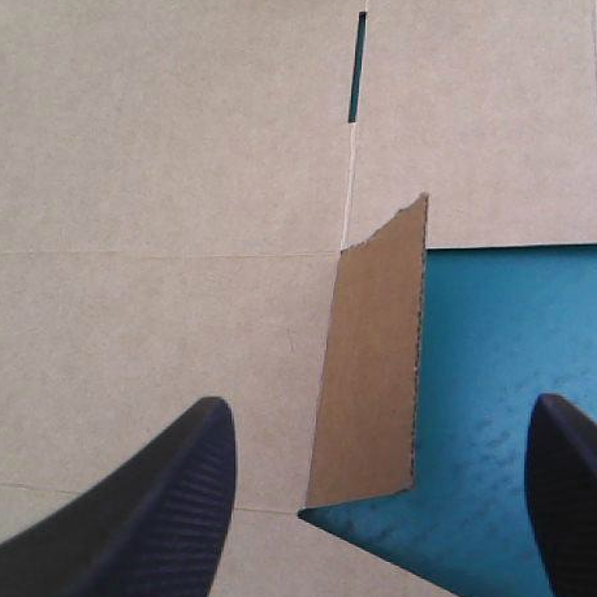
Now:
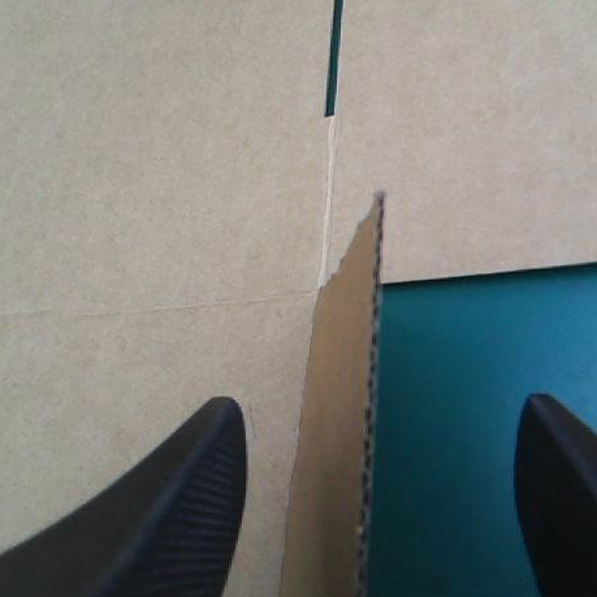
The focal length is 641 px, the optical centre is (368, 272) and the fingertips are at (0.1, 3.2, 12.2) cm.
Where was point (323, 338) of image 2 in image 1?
[350, 287]
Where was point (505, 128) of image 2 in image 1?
[482, 147]
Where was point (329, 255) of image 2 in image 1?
[350, 227]
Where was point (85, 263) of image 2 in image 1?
[147, 216]
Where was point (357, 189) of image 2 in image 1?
[371, 179]
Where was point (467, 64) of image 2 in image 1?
[458, 96]
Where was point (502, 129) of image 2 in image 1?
[480, 148]
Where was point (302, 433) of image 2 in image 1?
[329, 349]
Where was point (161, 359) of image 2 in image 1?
[216, 293]
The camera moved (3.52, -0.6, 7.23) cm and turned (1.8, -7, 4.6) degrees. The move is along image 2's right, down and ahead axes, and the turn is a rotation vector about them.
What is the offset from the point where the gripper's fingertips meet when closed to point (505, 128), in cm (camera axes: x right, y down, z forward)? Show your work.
Match in image 1: (482, 147)
Lens distortion: small
With the camera's turn undone = (482, 147) rotated by (-1.8, 7, -4.6) degrees = (554, 152)
Parallax in x = 554 - 505 = 49 px
Pixels from centre = 554 - 368 = 186 px
Depth = (focal length * move right - pixels from centre * move ahead) / parallax = (641 * 3.52 - 186 * 7.23) / 49 = (2256.32 - 1344.78) / 49 = 911.54 / 49 = 18.6 cm
Right of the camera = (x - centre x) * depth / focal length = (505 - 368) * 18.6 / 641 = 4.0 cm
Down from the camera = (y - centre y) * depth / focal length = (128 - 272) * 18.6 / 641 = -4.2 cm
Offset = (right, down, depth) - fingertips = (4.0, -4.2, 18.6) - (0.1, 3.2, 12.2) = (3.9, -7.4, 6.4) cm
Between the fingers? no
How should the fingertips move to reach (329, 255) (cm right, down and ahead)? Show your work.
Match in image 1: (350, 227)
Lens distortion: small
With the camera's turn undone = (350, 227) rotated by (-1.8, 7, -4.6) degrees = (426, 246)
Parallax in x = 426 - 329 = 97 px
Pixels from centre = 426 - 368 = 58 px
Depth = (focal length * move right - pixels from centre * move ahead) / parallax = (641 * 3.52 - 58 * 7.23) / 97 = (2256.32 - 419.34) / 97 = 1836.98 / 97 = 18.9 cm
Right of the camera = (x - centre x) * depth / focal length = (329 - 368) * 18.9 / 641 = -1.1 cm
Down from the camera = (y - centre y) * depth / focal length = (255 - 272) * 18.9 / 641 = -0.5 cm
Offset = (right, down, depth) - fingertips = (-1.1, -0.5, 18.9) - (0.1, 3.2, 12.2) = (-1.2, -3.7, 6.7) cm
Between the fingers? no
